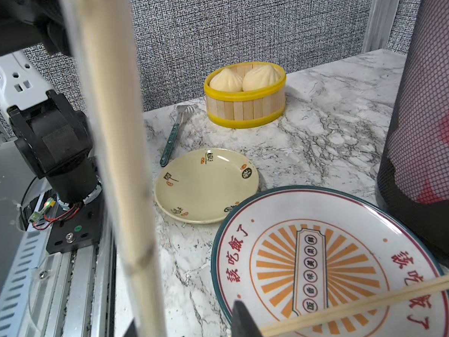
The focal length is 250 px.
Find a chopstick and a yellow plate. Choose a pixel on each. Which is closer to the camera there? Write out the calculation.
Chopstick: pixel (440, 283), depth: about 20.8 cm
Yellow plate: pixel (209, 180), depth: about 39.3 cm
Comparison: 20.8 < 39.3
Closer to the camera: chopstick
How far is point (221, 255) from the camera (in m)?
0.271
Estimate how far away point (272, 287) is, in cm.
25.0
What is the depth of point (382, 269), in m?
0.244
